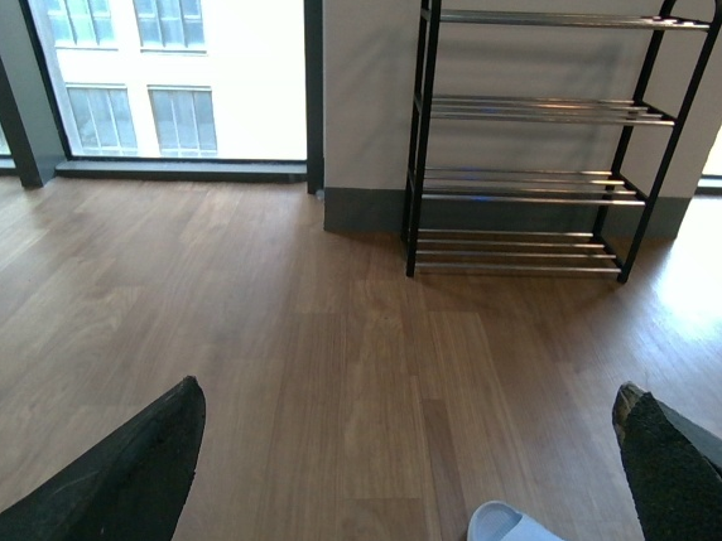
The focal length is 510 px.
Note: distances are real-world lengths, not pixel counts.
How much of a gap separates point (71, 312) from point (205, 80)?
1040 mm

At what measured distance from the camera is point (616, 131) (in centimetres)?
126.0

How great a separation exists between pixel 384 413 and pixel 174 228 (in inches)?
33.28

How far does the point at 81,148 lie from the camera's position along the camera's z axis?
182.8 centimetres

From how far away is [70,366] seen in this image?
2.759ft

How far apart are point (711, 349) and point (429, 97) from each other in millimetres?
696

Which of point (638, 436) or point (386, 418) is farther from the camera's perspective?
point (386, 418)

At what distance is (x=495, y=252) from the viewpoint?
1.231m

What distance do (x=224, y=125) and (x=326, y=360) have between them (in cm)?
122.2

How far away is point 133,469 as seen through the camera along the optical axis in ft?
0.244

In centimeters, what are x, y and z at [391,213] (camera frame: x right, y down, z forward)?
(8.2, -14.9, 134.3)

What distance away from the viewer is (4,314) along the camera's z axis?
976 millimetres

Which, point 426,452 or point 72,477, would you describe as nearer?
point 72,477

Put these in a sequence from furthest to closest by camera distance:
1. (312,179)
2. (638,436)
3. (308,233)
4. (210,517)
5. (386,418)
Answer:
(312,179), (308,233), (386,418), (210,517), (638,436)

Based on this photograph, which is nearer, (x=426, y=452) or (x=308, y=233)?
(x=426, y=452)

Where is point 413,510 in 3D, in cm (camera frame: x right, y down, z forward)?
(6.6, 30.2, 62.1)

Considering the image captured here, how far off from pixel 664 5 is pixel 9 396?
1383 millimetres

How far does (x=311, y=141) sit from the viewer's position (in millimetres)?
1559

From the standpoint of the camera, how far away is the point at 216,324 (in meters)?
0.950

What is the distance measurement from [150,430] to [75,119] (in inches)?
80.24

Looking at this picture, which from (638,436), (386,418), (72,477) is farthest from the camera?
(386,418)

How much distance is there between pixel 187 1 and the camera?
161.2 cm

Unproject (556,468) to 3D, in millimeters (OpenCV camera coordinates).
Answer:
(270, 274, 684)
